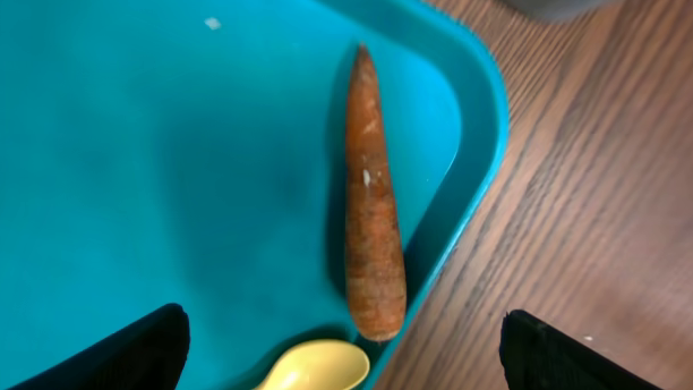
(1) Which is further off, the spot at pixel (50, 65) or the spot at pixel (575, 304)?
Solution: The spot at pixel (575, 304).
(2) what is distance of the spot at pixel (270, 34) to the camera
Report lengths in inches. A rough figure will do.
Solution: 6 inches.
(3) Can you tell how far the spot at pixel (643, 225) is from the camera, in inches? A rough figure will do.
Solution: 7 inches.
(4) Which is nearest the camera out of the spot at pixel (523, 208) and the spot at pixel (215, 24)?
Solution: The spot at pixel (215, 24).
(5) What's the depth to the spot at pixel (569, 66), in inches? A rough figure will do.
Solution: 6 inches.
